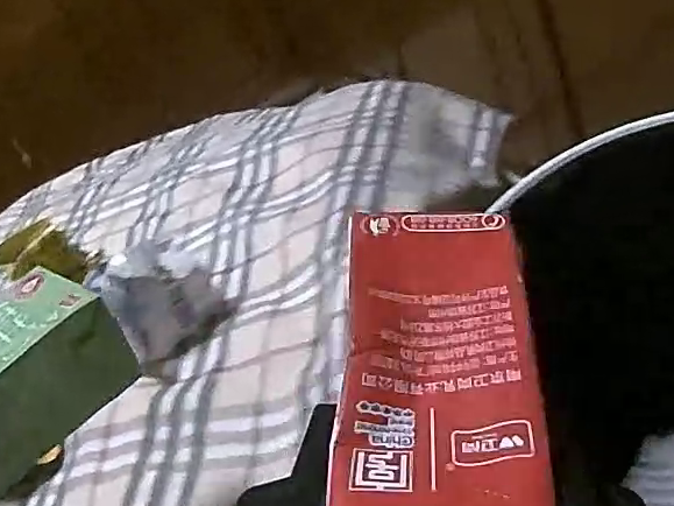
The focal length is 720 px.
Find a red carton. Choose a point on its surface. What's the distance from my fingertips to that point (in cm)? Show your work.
Where the fingertips would meet: pixel (438, 442), depth ~ 12.9 cm
Red carton: pixel (440, 479), depth ~ 9.6 cm
Ahead = object depth - fingertip depth = 9.6 - 12.9 = -3.3 cm
Right of the fingertips ~ 0.0 cm
Down from the fingertips ~ -0.4 cm
Total distance = sqrt(ahead**2 + right**2 + down**2) = sqrt((-3.3)**2 + 0.0**2 + (-0.4)**2) = 3.3 cm
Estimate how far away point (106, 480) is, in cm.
27.3
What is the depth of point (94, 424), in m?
0.300
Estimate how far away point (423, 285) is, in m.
0.125
